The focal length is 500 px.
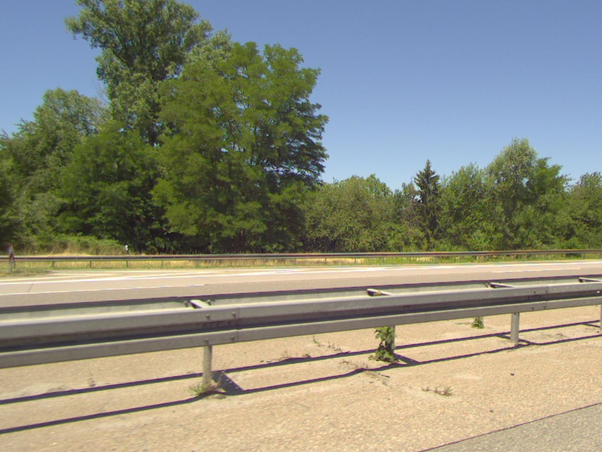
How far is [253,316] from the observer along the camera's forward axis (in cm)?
444

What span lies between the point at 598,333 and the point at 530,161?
3783 centimetres

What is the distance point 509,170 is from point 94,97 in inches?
2268

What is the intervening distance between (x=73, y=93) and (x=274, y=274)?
63.0 m

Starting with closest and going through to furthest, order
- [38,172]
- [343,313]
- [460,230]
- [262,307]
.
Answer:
[262,307] < [343,313] < [460,230] < [38,172]

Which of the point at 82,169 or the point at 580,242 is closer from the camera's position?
the point at 580,242

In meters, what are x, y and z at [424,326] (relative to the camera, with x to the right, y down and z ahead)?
(1.83, 1.42, 7.24)

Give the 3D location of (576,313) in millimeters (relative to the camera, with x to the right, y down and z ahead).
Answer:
(4762, 1457, 8243)

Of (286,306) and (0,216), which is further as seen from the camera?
(0,216)

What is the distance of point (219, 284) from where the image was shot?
14.0 m

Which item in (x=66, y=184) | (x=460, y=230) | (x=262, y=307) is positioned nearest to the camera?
(x=262, y=307)

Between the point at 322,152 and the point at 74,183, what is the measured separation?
92.0 feet

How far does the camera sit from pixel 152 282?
48.6 feet

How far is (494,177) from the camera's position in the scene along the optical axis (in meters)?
41.2

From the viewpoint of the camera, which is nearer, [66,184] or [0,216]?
[0,216]

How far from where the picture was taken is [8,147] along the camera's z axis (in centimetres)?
5652

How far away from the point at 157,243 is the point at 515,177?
41267 mm

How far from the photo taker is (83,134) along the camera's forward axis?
66031mm

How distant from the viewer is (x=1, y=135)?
5678 cm

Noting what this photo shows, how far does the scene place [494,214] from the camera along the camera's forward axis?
44525 mm

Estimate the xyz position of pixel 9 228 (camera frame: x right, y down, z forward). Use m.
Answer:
(-20.04, 0.17, 36.60)

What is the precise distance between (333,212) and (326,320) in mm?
67703

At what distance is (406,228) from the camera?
74.4 meters
